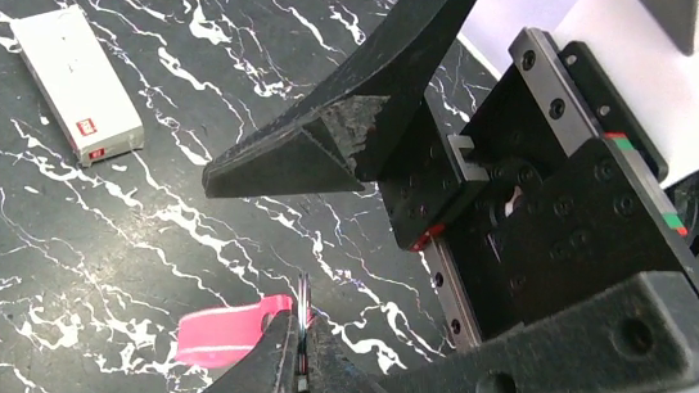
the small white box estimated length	118 mm
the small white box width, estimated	56 mm
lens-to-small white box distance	387 mm
